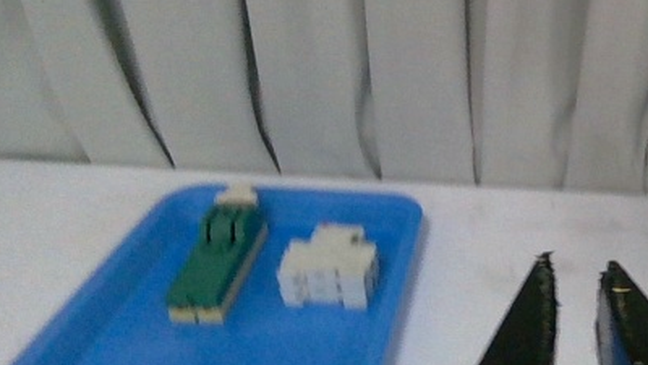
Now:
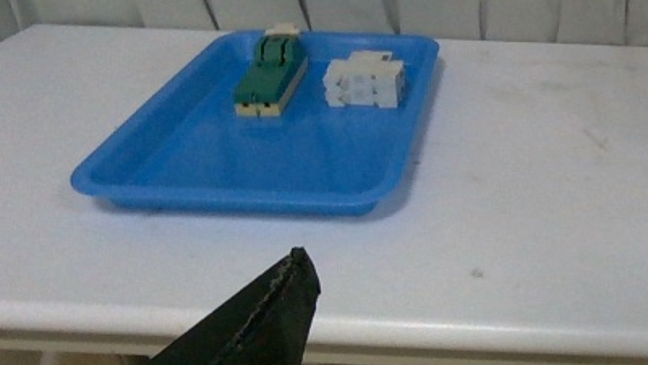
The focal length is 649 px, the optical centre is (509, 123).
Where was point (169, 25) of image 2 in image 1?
[116, 160]
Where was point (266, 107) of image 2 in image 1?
[206, 312]
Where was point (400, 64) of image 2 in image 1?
[373, 249]
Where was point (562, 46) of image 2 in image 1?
[570, 195]
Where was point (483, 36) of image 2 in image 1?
[478, 181]
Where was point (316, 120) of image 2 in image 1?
[266, 331]
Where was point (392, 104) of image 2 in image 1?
[361, 304]
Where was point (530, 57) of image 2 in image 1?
[531, 215]
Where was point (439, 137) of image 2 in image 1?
[415, 356]
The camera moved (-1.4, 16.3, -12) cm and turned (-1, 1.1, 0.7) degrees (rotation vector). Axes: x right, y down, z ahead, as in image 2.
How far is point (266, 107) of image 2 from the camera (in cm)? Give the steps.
Match in image 1: (206, 312)
Lens distortion: small
Corrected for the turn = (206, 312) rotated by (1, -1.1, -0.7) degrees = (195, 305)
Disparity in y = 305 - 107 = 198 px
Pixels from centre = 305 - 123 = 182 px
Depth = (focal length * move down - pixels from centre * move ahead) / disparity = (649 * 16.3 - 182 * (-12)) / 198 = (10578.7 - (-2184)) / 198 = 12762.7 / 198 = 64.5 cm
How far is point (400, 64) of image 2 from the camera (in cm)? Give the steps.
Match in image 1: (373, 249)
Lens distortion: small
Corrected for the turn = (373, 249) rotated by (1, -1.1, -0.7) degrees = (362, 240)
Disparity in y = 240 - 64 = 176 px
Pixels from centre = 240 - 123 = 117 px
Depth = (focal length * move down - pixels from centre * move ahead) / disparity = (649 * 16.3 - 117 * (-12)) / 176 = (10578.7 - (-1404)) / 176 = 11982.7 / 176 = 68.1 cm
